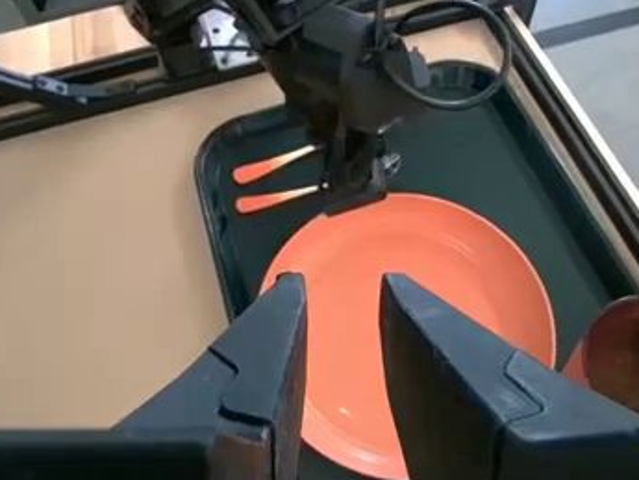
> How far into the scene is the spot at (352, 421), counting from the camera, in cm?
51.6
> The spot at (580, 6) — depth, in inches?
82.4
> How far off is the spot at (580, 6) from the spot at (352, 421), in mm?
2055
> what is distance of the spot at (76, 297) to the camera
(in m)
0.617
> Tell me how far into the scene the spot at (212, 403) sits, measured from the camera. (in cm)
6.3
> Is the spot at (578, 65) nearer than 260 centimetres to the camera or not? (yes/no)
Yes.
